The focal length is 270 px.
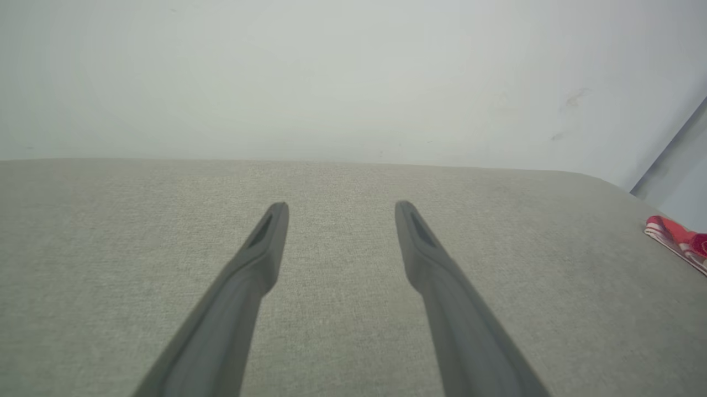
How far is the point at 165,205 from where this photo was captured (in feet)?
0.851

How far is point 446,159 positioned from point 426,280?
616 millimetres

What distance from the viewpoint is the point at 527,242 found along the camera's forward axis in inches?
11.31

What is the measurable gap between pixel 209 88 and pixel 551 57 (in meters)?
0.681

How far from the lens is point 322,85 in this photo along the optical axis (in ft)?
1.613

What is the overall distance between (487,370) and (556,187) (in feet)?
1.596

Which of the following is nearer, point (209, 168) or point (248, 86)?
point (209, 168)

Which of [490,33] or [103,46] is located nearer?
[103,46]

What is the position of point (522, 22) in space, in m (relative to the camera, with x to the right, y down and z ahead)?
(0.326, -0.319, 0.511)

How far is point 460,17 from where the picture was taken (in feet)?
1.583

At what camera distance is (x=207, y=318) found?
6.0cm

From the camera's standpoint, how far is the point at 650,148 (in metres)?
0.809

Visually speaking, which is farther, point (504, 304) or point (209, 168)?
point (209, 168)

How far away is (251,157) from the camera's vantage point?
53.3 centimetres

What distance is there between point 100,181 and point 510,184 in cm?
52.5

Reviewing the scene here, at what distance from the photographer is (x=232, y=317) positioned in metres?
0.063

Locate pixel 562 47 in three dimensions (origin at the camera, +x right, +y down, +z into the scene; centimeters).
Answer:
(44.3, -29.6, 55.8)
